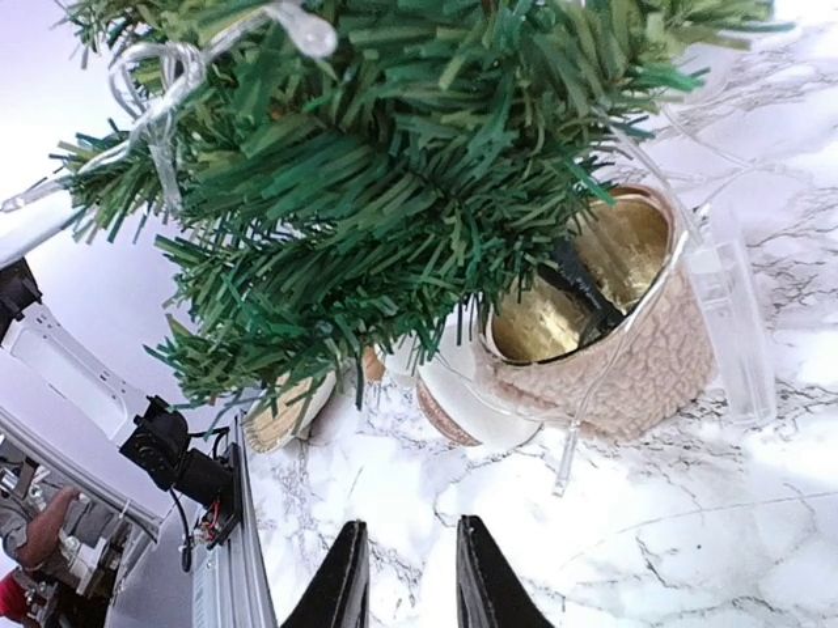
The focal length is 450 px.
How much should the hand move up or down, in its own frame, to line up with the tree located at column 393, row 170?
Target offset 73 millimetres up.
How far is it, along the gripper's heading, from the fingertips to the tree located at column 393, row 170?
39 millimetres forward.
Relative to my fingertips, how far to the side is the tree located at column 393, row 170?
Close to 4 millimetres left.
